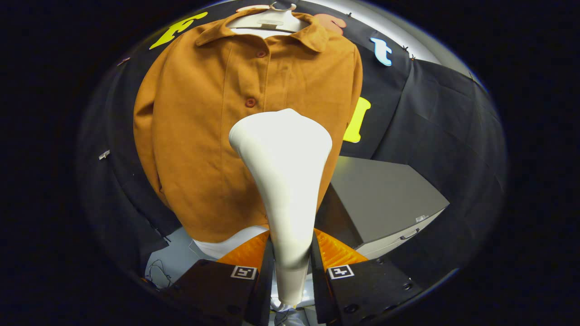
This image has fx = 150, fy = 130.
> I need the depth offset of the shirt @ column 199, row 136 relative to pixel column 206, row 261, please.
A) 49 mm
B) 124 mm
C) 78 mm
B
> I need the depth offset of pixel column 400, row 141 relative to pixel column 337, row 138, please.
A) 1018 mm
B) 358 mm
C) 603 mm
C
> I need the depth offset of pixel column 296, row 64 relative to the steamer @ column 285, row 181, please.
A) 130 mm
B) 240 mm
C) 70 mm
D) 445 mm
C
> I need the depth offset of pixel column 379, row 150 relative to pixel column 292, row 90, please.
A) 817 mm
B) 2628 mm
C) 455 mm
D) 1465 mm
A
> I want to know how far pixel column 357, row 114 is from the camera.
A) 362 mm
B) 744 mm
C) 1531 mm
B
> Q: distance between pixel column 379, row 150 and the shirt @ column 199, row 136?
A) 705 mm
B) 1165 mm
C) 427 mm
B
